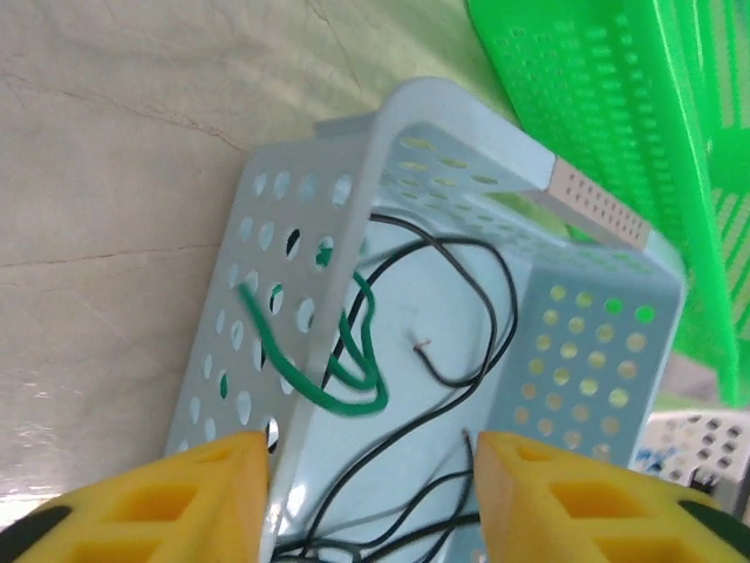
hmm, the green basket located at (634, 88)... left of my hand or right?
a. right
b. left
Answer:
a
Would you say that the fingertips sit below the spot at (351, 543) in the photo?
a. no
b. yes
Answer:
a
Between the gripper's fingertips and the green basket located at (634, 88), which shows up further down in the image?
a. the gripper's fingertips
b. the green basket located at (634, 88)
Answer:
a
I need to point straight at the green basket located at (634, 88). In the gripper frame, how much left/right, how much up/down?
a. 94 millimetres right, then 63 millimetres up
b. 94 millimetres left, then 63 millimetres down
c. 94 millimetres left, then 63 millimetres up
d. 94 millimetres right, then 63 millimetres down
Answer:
a
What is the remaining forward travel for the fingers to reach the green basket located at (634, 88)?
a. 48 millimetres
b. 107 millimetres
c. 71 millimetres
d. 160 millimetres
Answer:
b
